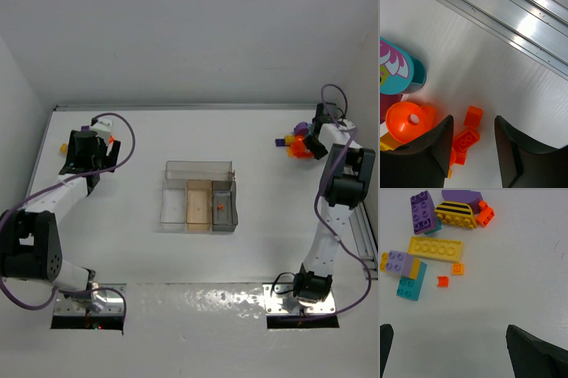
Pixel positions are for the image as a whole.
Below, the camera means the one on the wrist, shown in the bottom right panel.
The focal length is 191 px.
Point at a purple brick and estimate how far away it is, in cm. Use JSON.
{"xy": [422, 210], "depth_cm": 28.1}
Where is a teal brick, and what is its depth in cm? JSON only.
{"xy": [412, 283], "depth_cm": 30.0}
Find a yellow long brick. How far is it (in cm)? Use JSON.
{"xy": [435, 248], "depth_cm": 30.7}
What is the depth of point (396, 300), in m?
0.335
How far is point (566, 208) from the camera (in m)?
0.247
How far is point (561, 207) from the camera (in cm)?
24.9
